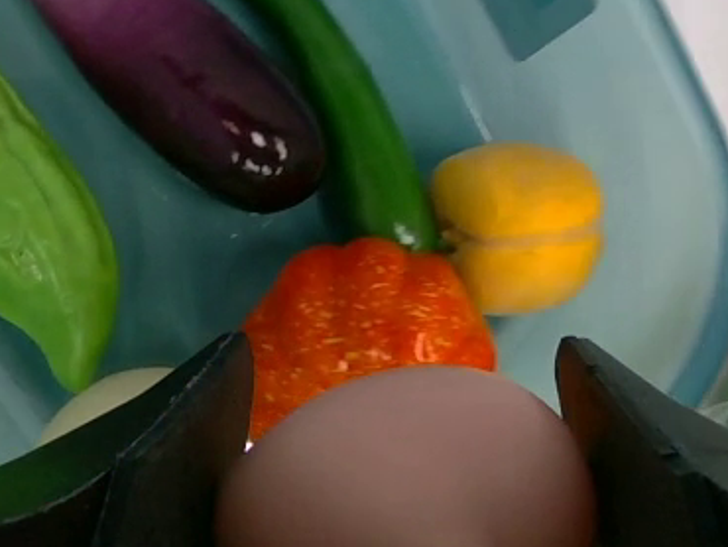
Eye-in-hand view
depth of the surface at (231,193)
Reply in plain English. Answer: Close to 9.5 inches.
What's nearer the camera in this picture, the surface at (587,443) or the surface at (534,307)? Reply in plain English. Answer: I'd say the surface at (587,443).
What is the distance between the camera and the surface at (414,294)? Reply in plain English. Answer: Maybe 8.6 inches.
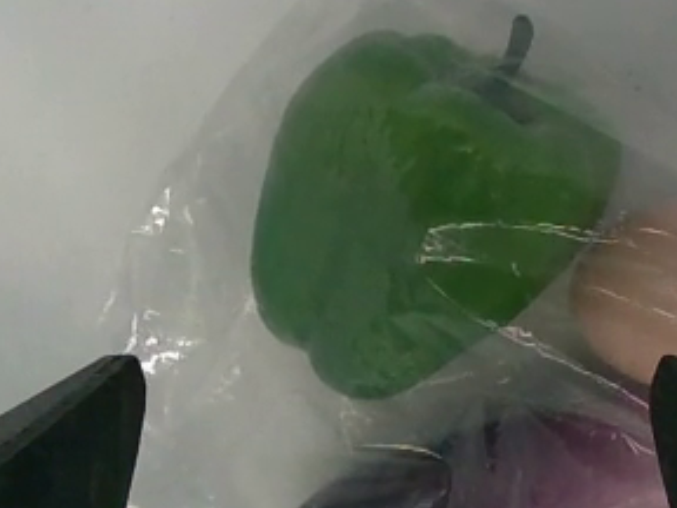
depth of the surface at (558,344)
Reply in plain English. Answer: Close to 8.3 inches.
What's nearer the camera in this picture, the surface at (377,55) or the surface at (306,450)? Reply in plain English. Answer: I'd say the surface at (377,55).
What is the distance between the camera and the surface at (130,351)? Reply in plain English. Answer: Maybe 12.3 inches.
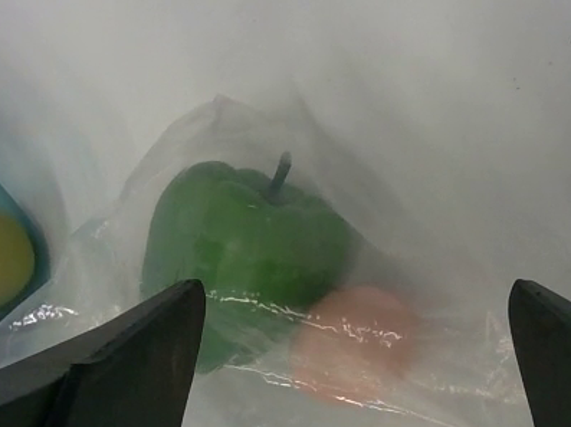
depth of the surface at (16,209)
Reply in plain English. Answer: Close to 15.9 inches.
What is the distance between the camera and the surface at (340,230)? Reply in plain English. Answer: Maybe 10.1 inches.
